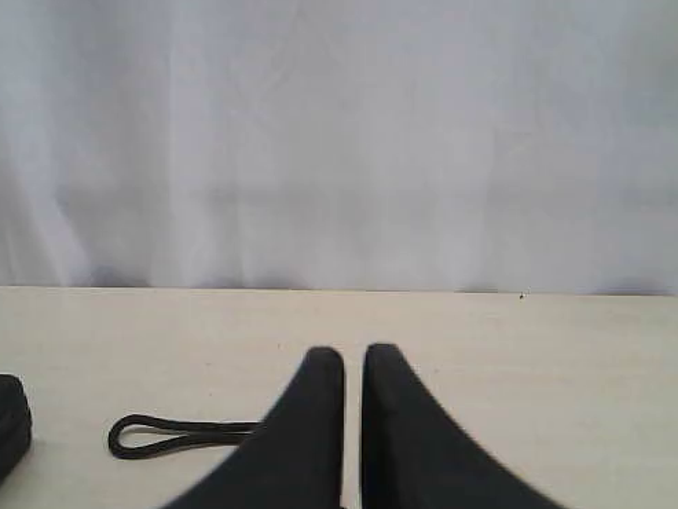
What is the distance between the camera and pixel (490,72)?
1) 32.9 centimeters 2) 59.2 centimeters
2
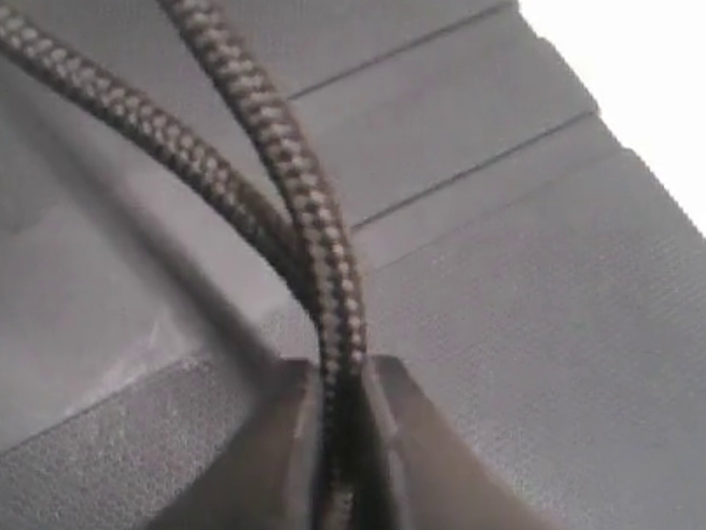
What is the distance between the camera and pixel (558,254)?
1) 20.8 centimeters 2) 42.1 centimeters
1
